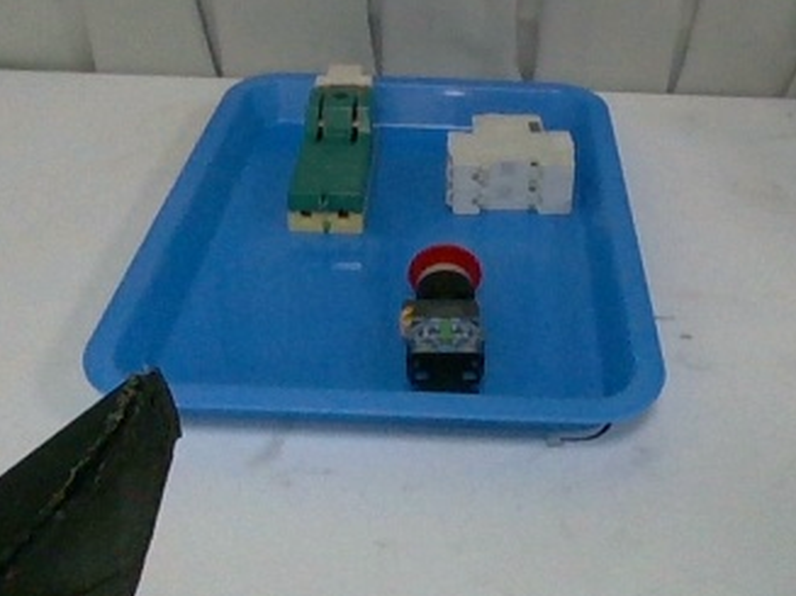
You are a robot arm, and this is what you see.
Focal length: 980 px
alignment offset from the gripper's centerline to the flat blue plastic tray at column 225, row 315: Left 5 in, down 10 in
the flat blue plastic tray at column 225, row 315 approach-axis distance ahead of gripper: 13 in
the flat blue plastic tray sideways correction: Left 5 in
